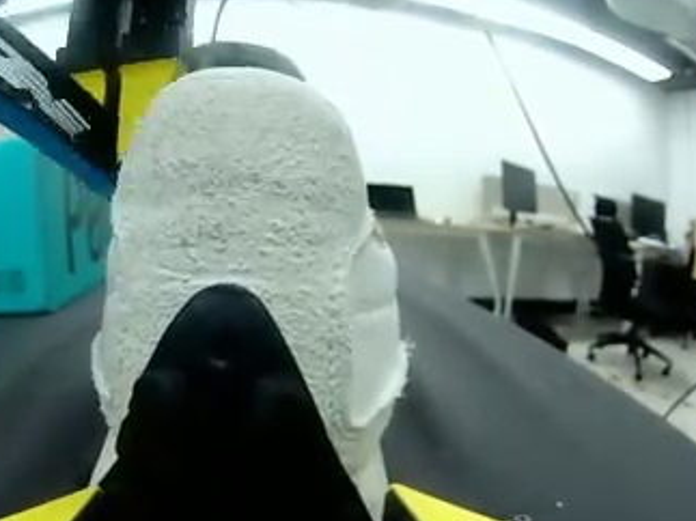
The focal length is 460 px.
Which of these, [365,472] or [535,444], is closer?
[365,472]

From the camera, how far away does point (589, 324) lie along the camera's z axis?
138.20 inches

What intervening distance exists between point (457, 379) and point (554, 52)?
4.266 meters

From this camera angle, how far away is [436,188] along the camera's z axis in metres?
3.429

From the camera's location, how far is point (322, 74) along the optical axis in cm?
315.2

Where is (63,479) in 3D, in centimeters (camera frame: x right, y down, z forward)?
(-9.7, 7.5, 12.1)

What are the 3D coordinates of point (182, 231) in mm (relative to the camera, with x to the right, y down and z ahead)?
(-34, -7, 90)

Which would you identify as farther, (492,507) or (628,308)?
(628,308)

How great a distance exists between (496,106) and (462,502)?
149.43 inches

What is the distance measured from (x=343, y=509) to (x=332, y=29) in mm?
3554

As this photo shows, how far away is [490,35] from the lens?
3.390 metres

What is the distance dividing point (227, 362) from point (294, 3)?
360.4cm

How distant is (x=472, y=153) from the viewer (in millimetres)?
3463

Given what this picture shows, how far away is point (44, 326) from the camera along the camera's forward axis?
0.967 ft

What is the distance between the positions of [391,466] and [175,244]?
117mm

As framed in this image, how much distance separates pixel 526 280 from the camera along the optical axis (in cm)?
376.9

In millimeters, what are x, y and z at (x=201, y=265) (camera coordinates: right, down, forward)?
(-30, 1, 90)

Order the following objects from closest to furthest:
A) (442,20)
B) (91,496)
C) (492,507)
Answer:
(91,496) → (492,507) → (442,20)

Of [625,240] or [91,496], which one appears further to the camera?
[625,240]

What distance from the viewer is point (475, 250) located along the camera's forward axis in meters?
3.579

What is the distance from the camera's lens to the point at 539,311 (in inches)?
149.27

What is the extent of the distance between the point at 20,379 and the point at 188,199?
194 millimetres

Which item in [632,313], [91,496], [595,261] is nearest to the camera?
[91,496]
